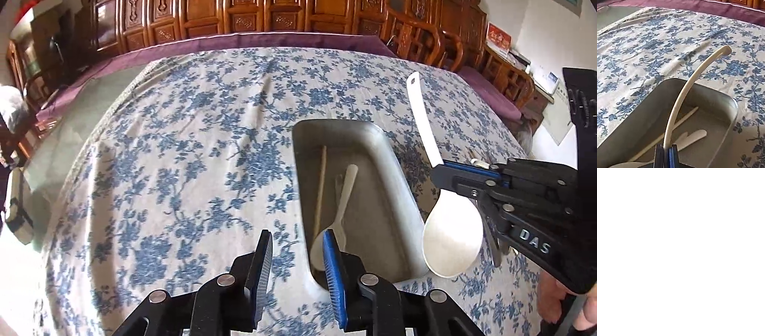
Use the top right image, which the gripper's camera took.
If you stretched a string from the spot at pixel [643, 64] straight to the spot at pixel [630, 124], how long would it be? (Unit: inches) Straight line: 8.3 inches.
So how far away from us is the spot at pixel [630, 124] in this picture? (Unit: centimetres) That's 24.5 centimetres.
